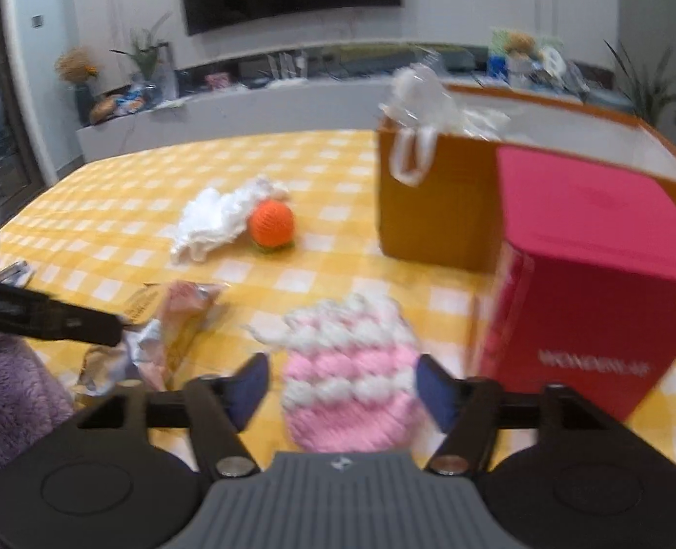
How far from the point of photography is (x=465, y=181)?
0.249 m

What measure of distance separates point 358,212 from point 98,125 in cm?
249.4

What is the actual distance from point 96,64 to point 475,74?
101.05 inches

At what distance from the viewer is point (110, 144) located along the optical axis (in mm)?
2055

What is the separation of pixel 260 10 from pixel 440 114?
6.111 feet

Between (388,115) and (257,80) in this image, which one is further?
(257,80)

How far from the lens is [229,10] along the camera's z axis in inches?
60.48

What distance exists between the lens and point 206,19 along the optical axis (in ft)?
5.195

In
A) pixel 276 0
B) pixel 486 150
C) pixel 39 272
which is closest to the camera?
pixel 486 150

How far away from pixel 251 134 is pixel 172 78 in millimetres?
771

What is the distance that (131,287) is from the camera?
0.325 metres

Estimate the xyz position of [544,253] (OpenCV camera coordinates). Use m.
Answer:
(0.079, -0.008, 0.124)

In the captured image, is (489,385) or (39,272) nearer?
(489,385)

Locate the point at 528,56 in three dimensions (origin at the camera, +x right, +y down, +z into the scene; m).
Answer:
(0.935, -1.080, 1.392)

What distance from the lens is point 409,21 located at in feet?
4.980

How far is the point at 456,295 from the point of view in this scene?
0.281 meters

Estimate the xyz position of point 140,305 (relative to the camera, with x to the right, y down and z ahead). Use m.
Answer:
(-0.145, 0.023, 0.240)

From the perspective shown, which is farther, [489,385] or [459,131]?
[459,131]

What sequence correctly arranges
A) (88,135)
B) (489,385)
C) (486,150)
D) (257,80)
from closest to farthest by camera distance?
(489,385) < (486,150) < (257,80) < (88,135)

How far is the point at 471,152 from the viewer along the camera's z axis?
0.766 ft

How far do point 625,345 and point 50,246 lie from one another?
0.644 meters

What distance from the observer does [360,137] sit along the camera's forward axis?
0.584 metres

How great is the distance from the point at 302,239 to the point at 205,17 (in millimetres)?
1987
